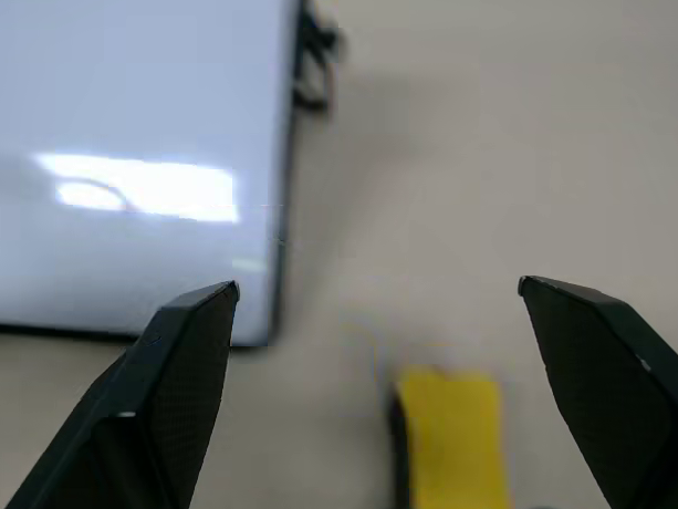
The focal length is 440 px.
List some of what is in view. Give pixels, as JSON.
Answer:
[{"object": "yellow eraser", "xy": [455, 440]}]

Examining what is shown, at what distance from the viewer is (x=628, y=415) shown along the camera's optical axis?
68mm

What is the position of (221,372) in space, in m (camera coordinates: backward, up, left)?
(-0.092, -0.025, 0.025)

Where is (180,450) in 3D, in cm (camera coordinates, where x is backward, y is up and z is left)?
(-6.9, -3.2, 2.5)

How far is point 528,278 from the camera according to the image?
0.102 meters

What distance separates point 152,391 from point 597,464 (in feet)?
0.243

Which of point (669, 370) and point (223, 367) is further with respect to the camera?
point (223, 367)

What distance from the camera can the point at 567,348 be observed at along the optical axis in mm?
85

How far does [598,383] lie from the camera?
0.246ft

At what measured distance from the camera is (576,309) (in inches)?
3.22

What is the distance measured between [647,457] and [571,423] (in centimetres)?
1.8

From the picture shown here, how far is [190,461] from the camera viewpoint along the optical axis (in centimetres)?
7.4

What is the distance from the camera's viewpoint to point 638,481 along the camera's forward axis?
66mm

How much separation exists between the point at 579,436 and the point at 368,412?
0.284 ft

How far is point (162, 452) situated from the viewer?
0.063 meters
